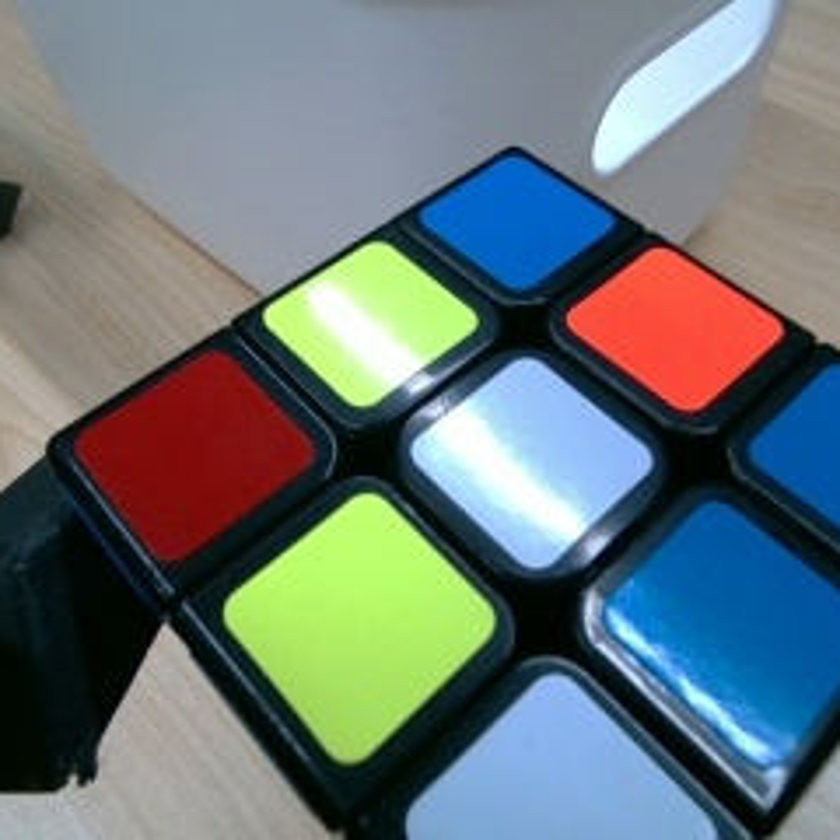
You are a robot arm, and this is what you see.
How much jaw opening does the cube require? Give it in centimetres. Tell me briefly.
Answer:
It measures about 2 centimeters.
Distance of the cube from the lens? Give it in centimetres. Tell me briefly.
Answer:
I'd say 7 centimeters.
